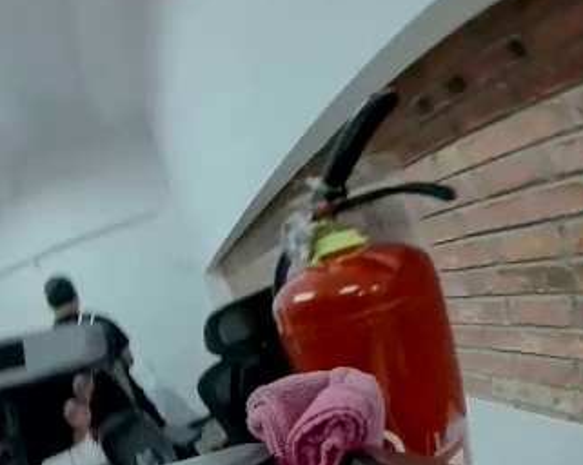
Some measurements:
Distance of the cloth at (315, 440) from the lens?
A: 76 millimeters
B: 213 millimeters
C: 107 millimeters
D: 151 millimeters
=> A
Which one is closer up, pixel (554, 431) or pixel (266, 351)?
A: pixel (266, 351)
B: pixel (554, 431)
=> B
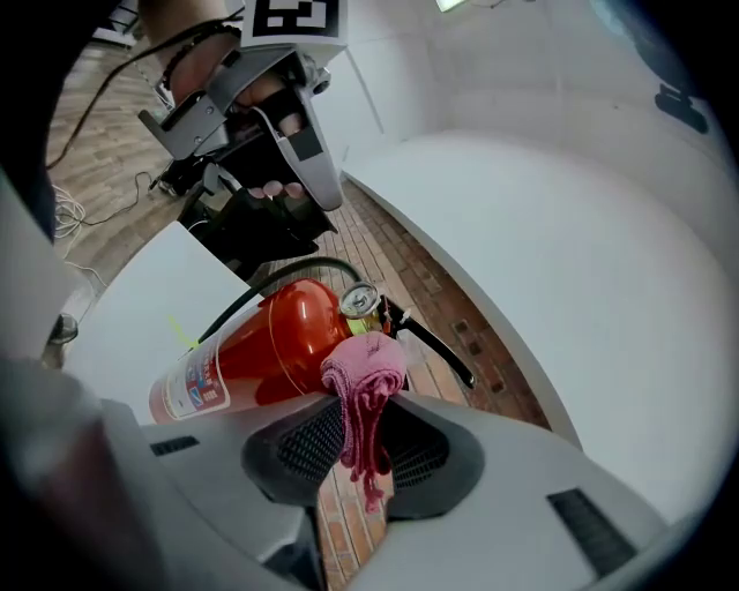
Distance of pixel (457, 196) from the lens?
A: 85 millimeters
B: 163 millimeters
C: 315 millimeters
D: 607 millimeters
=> D
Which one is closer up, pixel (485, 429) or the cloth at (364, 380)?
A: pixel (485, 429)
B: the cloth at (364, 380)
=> A
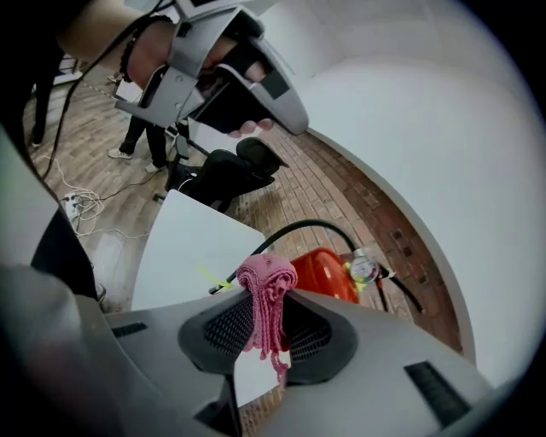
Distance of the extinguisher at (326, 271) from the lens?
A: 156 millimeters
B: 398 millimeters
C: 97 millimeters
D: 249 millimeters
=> A
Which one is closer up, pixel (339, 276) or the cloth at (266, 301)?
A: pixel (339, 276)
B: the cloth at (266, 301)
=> B
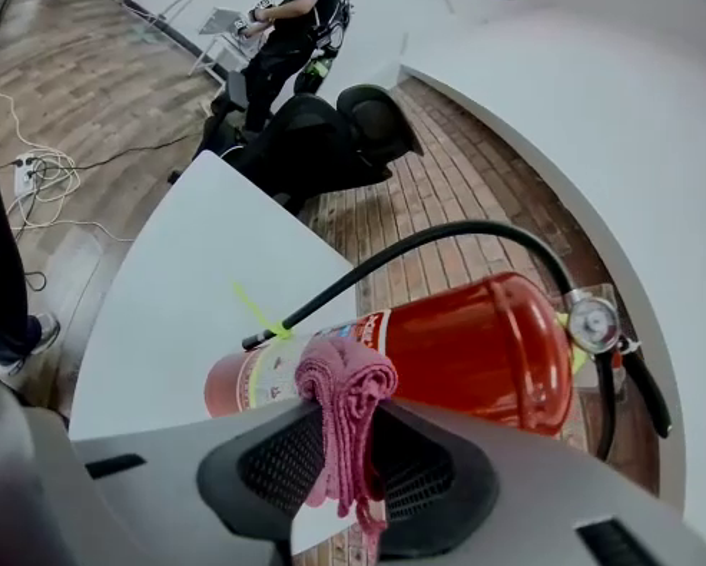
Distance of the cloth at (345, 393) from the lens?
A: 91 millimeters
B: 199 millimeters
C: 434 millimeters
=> A
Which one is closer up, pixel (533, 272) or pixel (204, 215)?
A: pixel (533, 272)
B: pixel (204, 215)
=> B
